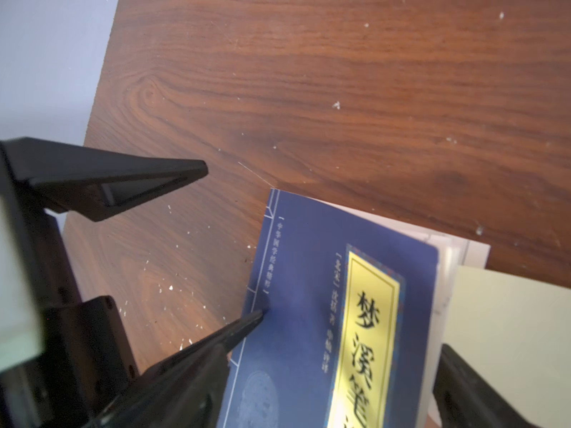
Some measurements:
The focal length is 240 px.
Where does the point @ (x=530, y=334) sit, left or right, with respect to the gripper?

My answer: right.

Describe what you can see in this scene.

A dark blue book with a yellow title panel lies on a brown wood-grain surface, with cream or pale items beside it. Black gripper parts reach in from the left and bottom of the view. Small pale specks are scattered over the brown surface.

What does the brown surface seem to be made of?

Wood or a wood-look laminate

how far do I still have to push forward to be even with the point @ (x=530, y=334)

0.6 centimeters.

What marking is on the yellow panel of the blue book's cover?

The yellow panel has large black Chinese characters running down it.

